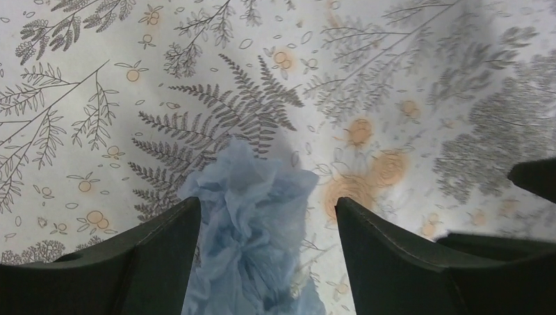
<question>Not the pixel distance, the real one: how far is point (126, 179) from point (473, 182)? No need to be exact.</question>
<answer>28 centimetres</answer>
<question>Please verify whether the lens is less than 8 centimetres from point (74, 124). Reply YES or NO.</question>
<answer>NO</answer>
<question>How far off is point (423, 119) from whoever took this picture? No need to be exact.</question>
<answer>24 centimetres</answer>
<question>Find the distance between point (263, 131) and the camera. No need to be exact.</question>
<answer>23 centimetres</answer>
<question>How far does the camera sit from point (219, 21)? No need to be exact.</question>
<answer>21 centimetres</answer>
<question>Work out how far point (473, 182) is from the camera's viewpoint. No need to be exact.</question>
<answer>25 centimetres</answer>
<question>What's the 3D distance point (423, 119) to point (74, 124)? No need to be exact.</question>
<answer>26 centimetres</answer>
